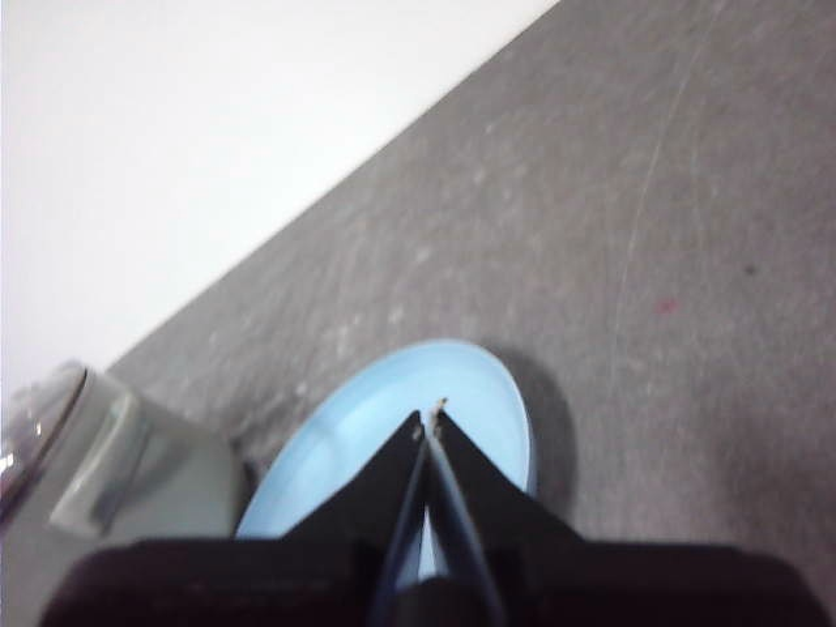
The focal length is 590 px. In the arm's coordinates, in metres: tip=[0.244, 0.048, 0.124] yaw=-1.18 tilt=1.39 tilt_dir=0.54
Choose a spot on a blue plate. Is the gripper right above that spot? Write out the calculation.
Blue plate: at (346, 430)
Where the gripper would land: below the image
Gap right in the image ~ -0.144 m
Gap up in the image ~ 0.165 m
Image right, in the arm's axes = (cos(yaw), sin(yaw)) = (cos(-1.18), sin(-1.18)) = (0.381, -0.925)
Image up, in the arm's axes = (-sin(yaw), cos(yaw)) = (0.925, 0.381)
Move = gap right * image right + gap up * image up = -0.144 * (0.381, -0.925) + 0.165 * (0.925, 0.381) = (0.098, 0.196) m
New position = tip + move = (0.244, 0.048) + (0.098, 0.196) = (0.342, 0.244) m
Length of the move = sqrt(0.098**2 + 0.196**2) = 0.219 m
Lined up (within 0.02 m)? 0.219 >= 0.02, so no
